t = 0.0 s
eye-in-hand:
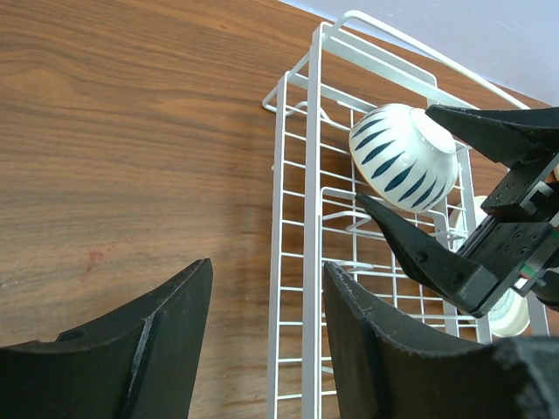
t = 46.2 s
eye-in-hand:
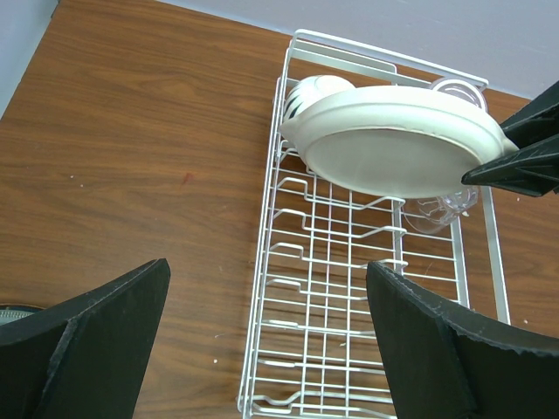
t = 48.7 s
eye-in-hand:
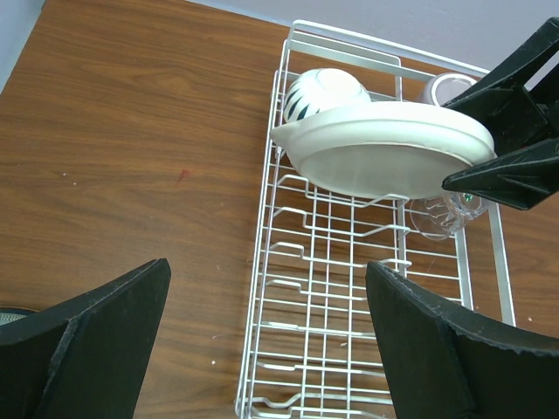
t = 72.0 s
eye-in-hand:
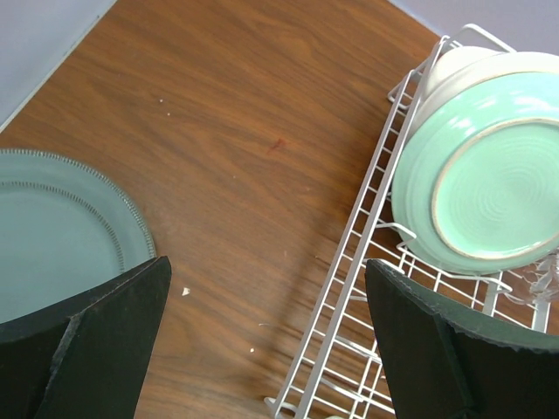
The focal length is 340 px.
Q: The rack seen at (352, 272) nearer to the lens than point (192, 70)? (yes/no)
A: yes
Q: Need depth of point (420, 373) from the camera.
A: 91 mm
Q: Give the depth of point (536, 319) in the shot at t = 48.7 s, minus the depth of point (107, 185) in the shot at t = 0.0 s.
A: 208 mm
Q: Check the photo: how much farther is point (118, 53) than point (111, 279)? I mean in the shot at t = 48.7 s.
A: 95 mm
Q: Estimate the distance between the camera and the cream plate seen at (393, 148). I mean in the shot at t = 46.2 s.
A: 292 mm
